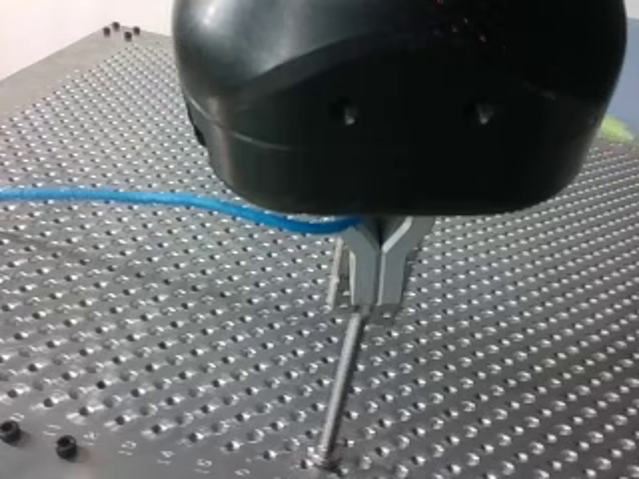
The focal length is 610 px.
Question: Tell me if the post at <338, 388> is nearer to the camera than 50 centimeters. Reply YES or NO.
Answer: YES.

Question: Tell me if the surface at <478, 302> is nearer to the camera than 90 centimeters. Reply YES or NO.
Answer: YES.

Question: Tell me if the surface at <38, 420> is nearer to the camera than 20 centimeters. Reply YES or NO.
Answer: NO.

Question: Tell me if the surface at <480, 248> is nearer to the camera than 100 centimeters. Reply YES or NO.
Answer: YES.

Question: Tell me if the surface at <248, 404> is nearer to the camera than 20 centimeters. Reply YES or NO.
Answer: NO.

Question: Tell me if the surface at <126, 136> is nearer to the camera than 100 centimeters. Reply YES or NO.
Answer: YES.

